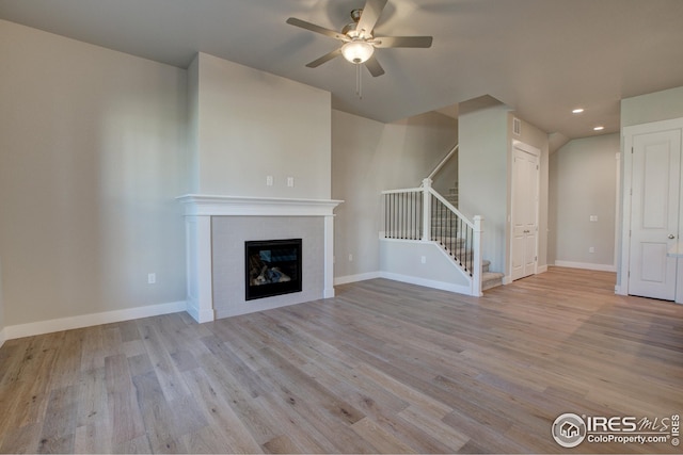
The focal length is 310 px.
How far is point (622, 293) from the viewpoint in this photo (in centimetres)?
454

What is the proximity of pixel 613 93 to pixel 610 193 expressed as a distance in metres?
3.14

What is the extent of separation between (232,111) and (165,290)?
7.23 ft

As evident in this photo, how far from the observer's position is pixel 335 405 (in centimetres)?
188

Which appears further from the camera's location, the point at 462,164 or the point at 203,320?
the point at 462,164

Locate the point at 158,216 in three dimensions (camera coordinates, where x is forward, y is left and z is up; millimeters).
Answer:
(3580, 2094, 122)

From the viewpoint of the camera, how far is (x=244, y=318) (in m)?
3.50

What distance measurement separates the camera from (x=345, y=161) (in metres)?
5.29

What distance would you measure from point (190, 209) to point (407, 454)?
10.2ft

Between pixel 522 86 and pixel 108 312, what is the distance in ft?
18.3

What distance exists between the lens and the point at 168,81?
362 centimetres

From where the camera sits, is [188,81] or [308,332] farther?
[188,81]

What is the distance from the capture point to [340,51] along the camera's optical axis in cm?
265

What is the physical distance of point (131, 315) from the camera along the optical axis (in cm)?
343

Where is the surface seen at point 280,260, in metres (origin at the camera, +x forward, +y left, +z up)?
(4.04, 0.79, -0.43)

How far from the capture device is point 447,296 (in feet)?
14.4

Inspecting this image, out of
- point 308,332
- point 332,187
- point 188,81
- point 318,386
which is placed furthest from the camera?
point 332,187

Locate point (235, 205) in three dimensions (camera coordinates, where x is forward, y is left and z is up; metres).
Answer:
(3.52, 1.19, 0.25)

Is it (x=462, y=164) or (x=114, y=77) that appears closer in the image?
(x=114, y=77)

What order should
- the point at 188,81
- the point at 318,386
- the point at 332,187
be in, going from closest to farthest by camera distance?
1. the point at 318,386
2. the point at 188,81
3. the point at 332,187

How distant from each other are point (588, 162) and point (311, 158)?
20.5ft

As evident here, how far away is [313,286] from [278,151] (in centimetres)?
183

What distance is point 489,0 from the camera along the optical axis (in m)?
2.44
